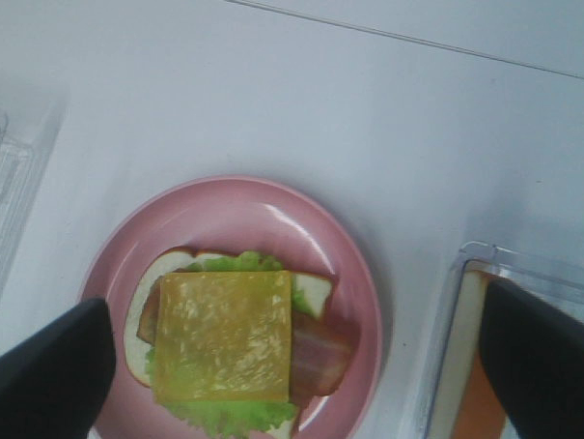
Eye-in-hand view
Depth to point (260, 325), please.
31.6cm.
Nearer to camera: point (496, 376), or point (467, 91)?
Point (496, 376).
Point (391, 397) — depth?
34.2cm.
